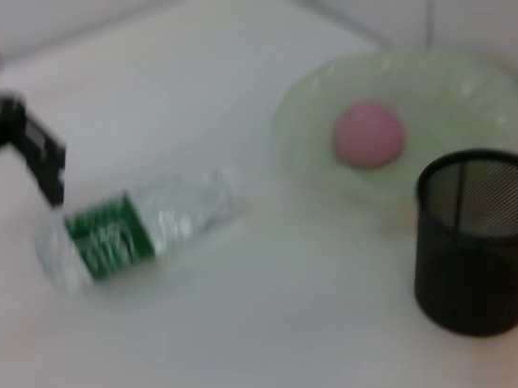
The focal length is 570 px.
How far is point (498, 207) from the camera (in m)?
0.382
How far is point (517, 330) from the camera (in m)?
0.389
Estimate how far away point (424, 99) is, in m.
0.545
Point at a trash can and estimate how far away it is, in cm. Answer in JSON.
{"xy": [488, 202], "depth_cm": 38.5}
